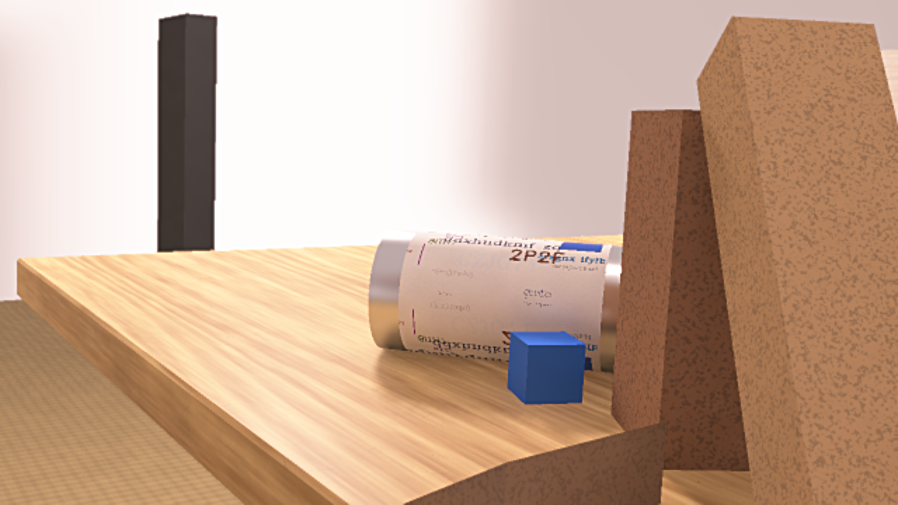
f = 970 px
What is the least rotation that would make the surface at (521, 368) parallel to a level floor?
90°
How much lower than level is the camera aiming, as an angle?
8°
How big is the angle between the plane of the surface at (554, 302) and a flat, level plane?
78°
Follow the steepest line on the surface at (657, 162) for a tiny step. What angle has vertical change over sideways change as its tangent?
90°
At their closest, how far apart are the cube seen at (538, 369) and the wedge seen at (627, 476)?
68mm
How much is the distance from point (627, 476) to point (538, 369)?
115mm
